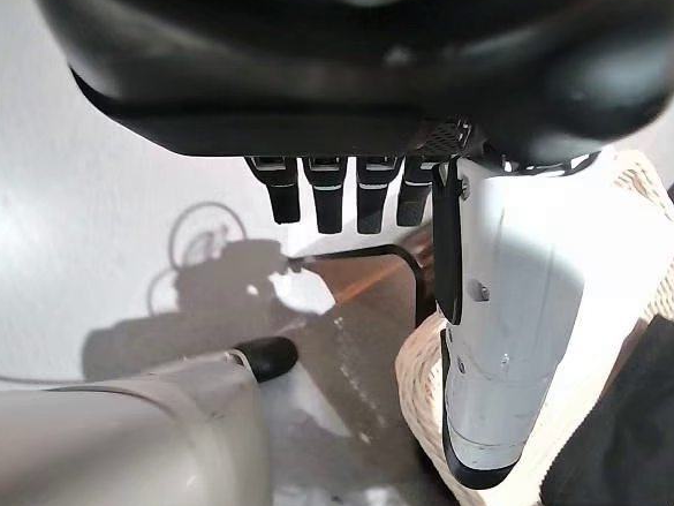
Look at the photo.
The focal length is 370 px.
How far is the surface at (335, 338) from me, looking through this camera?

23.0 inches.

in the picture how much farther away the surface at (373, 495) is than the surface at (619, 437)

9.4 inches.

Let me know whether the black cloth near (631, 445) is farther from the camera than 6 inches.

Yes.

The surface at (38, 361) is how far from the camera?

17.6 inches.

